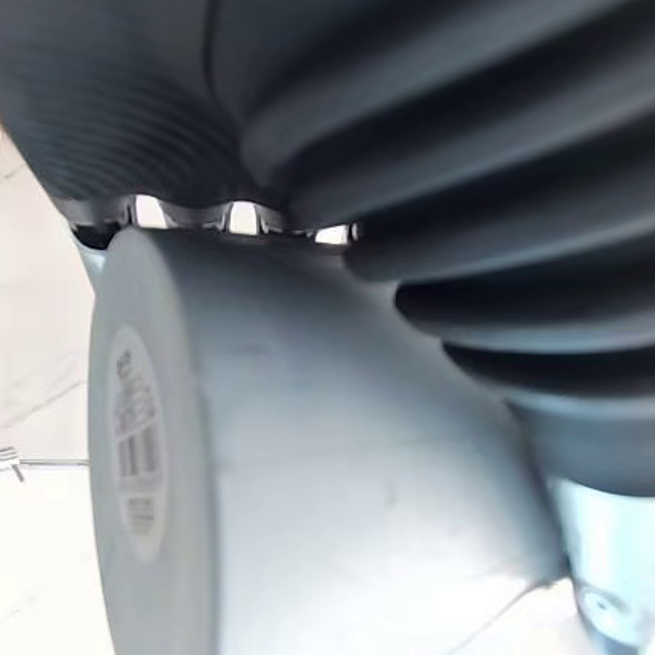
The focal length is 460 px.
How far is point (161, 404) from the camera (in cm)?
7.4
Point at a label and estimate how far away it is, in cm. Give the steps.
Location: (140, 455)
Opposite edges: (128, 326), (147, 562)
Size in the image = sqrt((147 - 128)^2 + (562 - 326)^2) = 237 px
Actual size ≈ 4.3 cm
Depth = focal length * actual size / size in the image = 460 * 4.3 / 237 = 8.3 cm
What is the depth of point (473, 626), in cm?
6.9
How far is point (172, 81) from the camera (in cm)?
6.2
